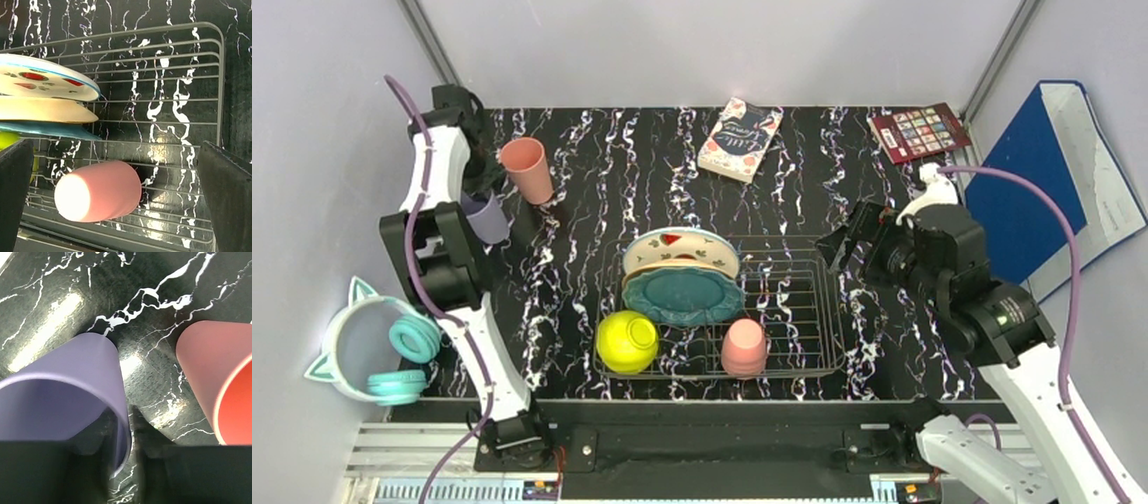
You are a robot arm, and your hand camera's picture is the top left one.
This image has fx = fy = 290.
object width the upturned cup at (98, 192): 0.067m
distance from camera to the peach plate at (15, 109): 0.317m
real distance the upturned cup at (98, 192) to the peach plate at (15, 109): 0.129m
